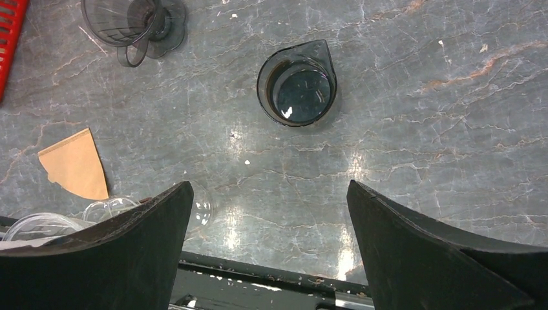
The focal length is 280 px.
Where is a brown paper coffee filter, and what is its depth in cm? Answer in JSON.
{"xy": [69, 159], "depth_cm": 45.7}
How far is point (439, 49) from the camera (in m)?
0.337
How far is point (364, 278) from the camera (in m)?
0.380
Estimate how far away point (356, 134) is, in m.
0.365
